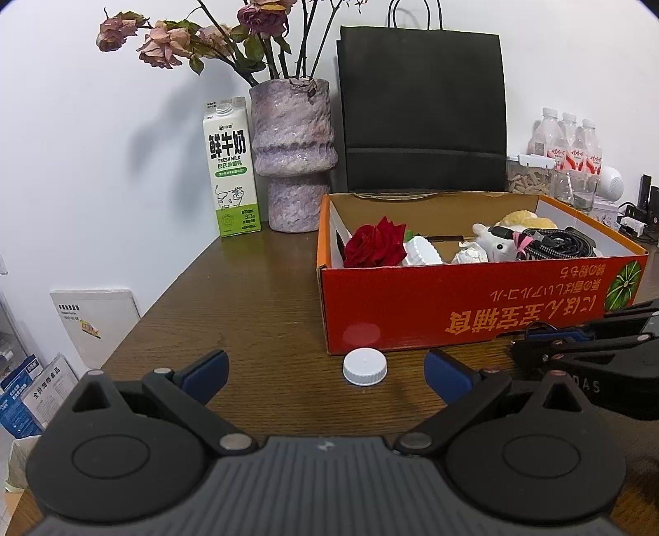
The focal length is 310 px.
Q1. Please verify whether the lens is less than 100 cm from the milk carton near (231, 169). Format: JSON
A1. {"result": true}

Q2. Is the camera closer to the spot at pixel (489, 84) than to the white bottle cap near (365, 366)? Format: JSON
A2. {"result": false}

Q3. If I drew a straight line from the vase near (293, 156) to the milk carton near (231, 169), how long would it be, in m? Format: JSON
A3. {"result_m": 0.114}

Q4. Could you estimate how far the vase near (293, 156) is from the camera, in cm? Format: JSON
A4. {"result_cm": 41.2}

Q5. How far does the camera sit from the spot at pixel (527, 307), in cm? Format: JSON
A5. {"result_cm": 19.6}

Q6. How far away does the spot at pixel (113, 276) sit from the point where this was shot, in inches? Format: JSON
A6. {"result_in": 26.8}

